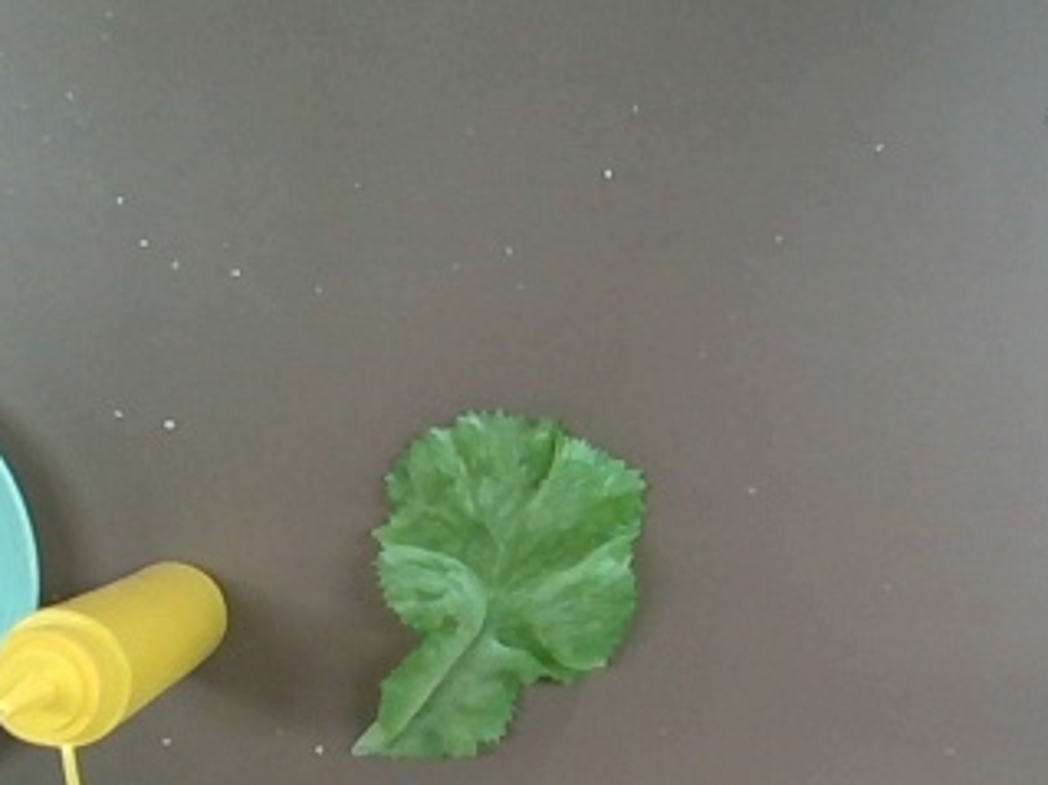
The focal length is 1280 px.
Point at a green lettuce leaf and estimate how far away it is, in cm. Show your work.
Location: (507, 543)
Endpoints: (489, 742), (519, 419)
Span in the image = √((519 − 489)² + (742 − 419)²) = 324 px
Physical span ≈ 14.3 cm
Distance = focal length × physical span ÷ span in the image = 1280 × 14.3 ÷ 324 = 56.5 cm
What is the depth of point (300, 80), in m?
0.527
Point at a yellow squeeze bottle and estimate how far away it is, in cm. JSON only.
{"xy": [83, 661], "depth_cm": 41.2}
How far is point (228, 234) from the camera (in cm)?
53.7
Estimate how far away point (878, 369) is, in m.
0.544
